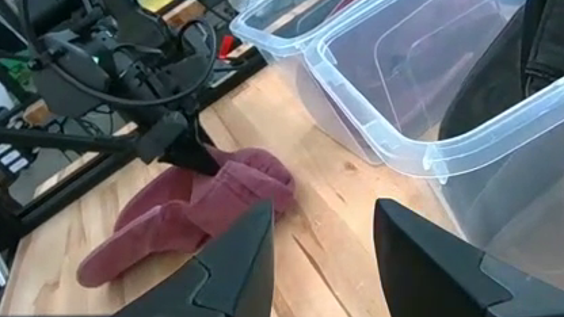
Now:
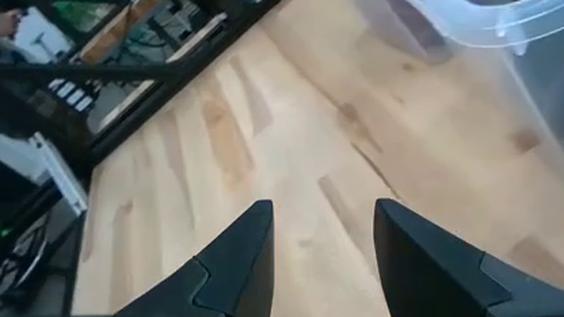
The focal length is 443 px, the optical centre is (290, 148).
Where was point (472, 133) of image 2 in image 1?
hidden
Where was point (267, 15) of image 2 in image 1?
[221, 100]
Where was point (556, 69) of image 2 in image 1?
[473, 196]
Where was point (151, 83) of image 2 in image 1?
[95, 155]
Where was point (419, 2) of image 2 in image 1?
[360, 125]
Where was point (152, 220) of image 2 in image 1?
[79, 301]
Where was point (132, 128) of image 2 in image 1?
[69, 198]
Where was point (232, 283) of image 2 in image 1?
on the gripper
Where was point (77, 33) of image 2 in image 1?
[23, 92]
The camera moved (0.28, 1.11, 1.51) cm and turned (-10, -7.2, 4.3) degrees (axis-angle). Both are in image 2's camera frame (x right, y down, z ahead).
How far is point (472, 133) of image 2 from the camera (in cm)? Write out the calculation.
In image 1: hidden, so can't triangulate
Estimated depth ≈ 31.6 cm
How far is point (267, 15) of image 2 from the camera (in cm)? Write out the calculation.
In image 1: (221, 100)
Lens distortion: small
Corrected for the turn = (221, 100) rotated by (10, 7.2, -4.3) degrees = (270, 24)
Parallax in y = 24 − 15 = 9 px, too small to triangulate
Estimated depth ≈ 71.0 cm
